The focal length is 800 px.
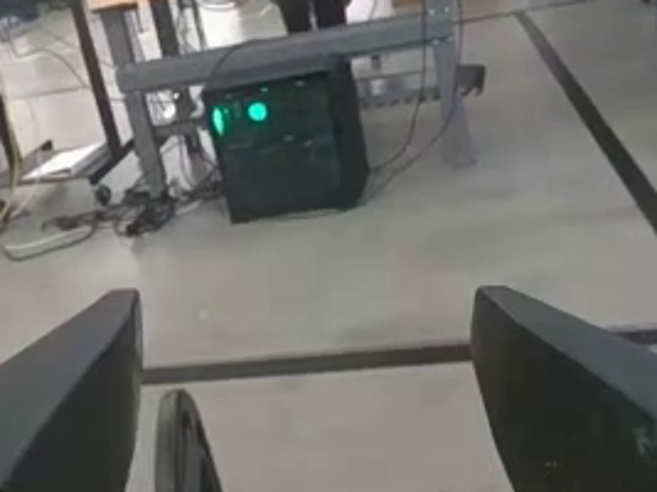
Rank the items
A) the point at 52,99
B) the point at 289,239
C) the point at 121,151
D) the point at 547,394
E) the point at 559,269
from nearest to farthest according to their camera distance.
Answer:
1. the point at 547,394
2. the point at 559,269
3. the point at 289,239
4. the point at 121,151
5. the point at 52,99

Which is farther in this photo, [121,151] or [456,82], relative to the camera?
[121,151]

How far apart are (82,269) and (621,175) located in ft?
5.629

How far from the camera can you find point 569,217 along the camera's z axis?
2.363m

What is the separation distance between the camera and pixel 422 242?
2371mm

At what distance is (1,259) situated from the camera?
2.761 m

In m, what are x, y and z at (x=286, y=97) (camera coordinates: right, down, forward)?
(-0.138, -0.477, 2.534)

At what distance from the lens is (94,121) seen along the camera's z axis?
374.0 centimetres

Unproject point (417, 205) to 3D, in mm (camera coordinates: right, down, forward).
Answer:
(273, -134, 2606)

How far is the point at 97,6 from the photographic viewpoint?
2.580 meters

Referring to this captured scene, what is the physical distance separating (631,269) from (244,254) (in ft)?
3.566

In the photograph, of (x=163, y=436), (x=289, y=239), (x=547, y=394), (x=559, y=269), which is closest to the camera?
(x=547, y=394)

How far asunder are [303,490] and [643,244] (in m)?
1.141

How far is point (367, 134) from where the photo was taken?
10.183 ft

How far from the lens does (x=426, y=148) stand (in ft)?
9.946

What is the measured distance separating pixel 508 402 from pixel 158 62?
271.9cm

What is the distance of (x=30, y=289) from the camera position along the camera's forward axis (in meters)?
2.521

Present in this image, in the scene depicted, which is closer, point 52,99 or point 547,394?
point 547,394

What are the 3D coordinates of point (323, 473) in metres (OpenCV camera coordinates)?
(-0.016, 0.431, 1.578)

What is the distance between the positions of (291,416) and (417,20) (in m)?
1.434

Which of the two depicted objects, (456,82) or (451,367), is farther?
(456,82)

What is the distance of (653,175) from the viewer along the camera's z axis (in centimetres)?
249.8

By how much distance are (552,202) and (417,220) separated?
15.57 inches
